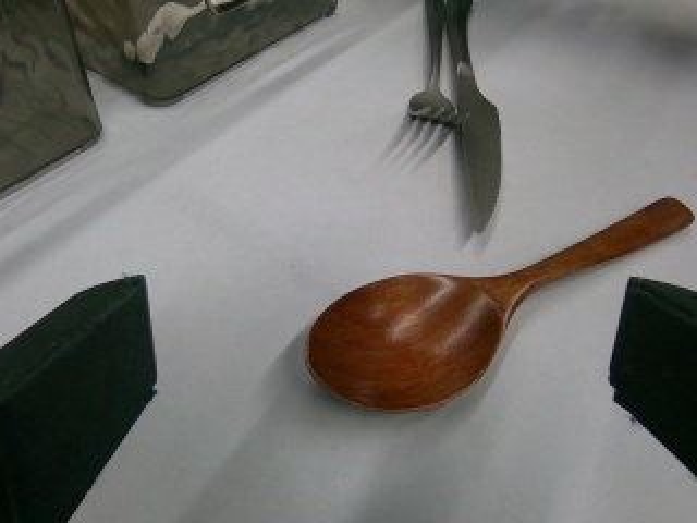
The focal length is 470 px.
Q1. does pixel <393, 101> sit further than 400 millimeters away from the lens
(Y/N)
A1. N

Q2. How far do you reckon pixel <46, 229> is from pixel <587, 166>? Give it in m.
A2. Roughly 0.238 meters in a straight line.

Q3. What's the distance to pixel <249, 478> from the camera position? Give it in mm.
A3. It's about 124 millimeters away.

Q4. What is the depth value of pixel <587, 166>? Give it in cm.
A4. The camera is 23.5 centimeters from pixel <587, 166>.

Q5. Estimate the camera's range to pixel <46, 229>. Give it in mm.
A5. Maybe 163 millimeters.

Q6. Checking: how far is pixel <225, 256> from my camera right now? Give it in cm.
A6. That's 16.8 centimeters.

